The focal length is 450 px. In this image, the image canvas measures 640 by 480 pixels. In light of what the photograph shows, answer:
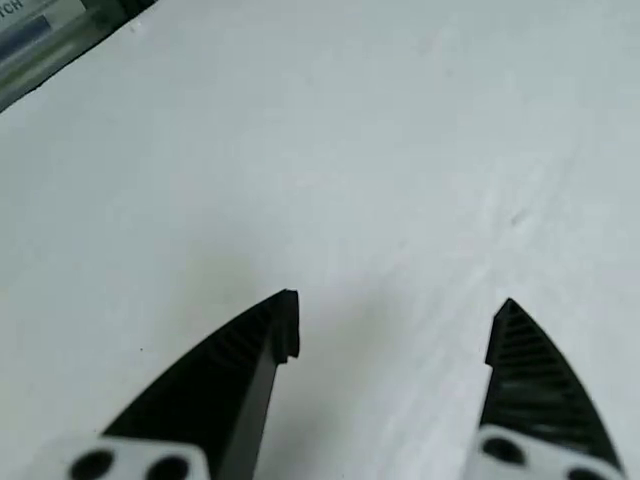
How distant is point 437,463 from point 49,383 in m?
0.163

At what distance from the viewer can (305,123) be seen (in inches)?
10.26

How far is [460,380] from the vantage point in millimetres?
174

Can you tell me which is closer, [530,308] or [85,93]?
[530,308]

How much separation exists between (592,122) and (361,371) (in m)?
0.177

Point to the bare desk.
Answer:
(300, 151)

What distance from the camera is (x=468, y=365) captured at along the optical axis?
0.177m

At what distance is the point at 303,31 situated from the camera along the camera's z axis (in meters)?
0.308

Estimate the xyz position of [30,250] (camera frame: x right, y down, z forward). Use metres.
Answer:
(-0.151, 0.008, 0.244)

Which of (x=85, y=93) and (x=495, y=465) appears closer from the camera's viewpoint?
(x=495, y=465)

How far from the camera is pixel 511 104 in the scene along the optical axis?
0.249 meters

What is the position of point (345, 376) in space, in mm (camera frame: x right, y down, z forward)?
(13, 57, 181)

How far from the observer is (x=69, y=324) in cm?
21.1

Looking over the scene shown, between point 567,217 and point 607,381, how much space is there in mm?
74

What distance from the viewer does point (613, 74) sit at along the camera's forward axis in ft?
0.826

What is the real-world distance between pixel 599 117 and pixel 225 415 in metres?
0.243

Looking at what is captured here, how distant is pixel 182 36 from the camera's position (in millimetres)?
322

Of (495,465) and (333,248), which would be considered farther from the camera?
(333,248)
